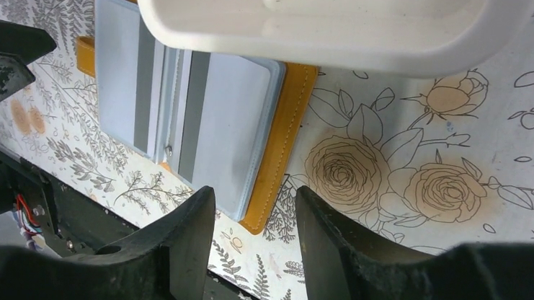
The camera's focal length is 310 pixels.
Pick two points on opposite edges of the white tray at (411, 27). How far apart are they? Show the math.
Physical span ≈ 9.1 cm
Opposite edges: (148, 27), (519, 27)
Span in pixels = 519 - 148 = 371 px
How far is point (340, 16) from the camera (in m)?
0.121
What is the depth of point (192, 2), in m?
0.105
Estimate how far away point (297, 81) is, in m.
0.138
